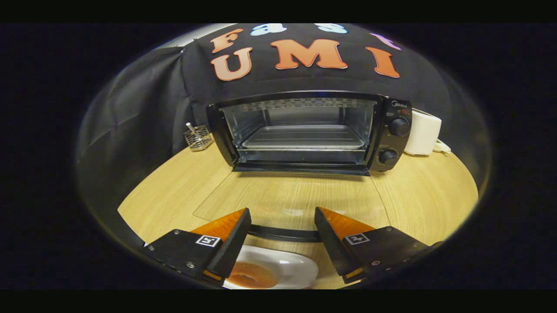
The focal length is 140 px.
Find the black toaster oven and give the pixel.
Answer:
(309, 130)

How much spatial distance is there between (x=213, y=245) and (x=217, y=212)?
17.2 cm

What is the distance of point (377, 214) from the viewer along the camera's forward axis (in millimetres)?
162

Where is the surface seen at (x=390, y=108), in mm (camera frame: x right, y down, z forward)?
(155, -84, 143)

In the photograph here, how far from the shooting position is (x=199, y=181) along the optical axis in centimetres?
30.4

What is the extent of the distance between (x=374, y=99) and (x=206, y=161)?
0.454m

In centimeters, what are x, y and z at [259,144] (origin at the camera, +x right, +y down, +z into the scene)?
(-4.9, -3.7, 29.5)

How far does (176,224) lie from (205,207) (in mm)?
85

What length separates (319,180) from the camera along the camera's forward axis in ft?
0.843

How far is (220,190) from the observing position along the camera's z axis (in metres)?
0.266

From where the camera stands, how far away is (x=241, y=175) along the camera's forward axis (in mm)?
302

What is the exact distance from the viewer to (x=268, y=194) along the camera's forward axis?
0.243m

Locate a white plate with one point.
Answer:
(296, 269)

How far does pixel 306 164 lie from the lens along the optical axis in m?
0.265

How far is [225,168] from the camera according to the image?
0.338 meters

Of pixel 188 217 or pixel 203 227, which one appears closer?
pixel 203 227

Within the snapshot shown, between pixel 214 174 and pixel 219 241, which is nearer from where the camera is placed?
pixel 219 241

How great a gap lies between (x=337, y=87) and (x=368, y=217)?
0.721 metres
